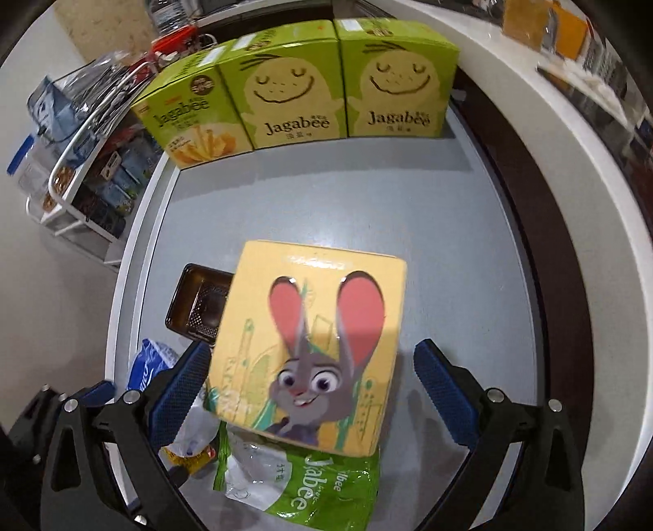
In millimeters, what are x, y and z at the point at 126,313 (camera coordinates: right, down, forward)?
(-183, 37, 192)

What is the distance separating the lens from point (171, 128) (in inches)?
7.76

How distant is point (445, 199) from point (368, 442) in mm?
197

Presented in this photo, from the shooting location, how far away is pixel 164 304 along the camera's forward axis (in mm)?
200

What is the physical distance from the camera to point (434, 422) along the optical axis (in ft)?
0.443

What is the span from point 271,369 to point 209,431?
7.8cm

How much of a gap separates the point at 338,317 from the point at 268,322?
2.8cm

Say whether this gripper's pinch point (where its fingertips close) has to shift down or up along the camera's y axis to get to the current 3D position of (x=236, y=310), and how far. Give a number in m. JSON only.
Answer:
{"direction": "up", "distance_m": 0.021}

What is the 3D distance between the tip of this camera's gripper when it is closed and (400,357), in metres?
0.066

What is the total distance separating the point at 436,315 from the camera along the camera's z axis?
0.530 ft

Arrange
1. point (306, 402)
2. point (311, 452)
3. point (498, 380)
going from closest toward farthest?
point (306, 402) → point (311, 452) → point (498, 380)

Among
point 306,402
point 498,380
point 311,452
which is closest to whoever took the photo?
point 306,402

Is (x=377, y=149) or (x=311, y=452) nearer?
(x=311, y=452)

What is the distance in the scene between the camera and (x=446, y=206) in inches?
7.46

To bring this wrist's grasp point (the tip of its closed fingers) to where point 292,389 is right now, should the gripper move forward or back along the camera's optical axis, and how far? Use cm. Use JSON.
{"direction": "back", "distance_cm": 3.9}

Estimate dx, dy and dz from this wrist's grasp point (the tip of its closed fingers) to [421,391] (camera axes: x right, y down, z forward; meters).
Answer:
(0.071, 0.042, 0.016)

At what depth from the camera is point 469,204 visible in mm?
187

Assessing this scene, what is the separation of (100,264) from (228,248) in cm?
62.4

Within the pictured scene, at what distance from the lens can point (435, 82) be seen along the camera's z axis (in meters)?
0.153

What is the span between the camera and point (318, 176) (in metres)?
0.221

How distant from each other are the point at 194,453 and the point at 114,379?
12.2cm

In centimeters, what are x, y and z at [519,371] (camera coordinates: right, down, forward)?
(15.5, 7.3, 13.2)

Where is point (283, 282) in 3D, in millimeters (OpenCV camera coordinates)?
(-13, 3, 105)

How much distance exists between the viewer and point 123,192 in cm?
52.9

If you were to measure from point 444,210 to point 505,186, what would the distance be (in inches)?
3.17

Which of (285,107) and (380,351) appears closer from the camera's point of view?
(380,351)

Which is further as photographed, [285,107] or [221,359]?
[285,107]
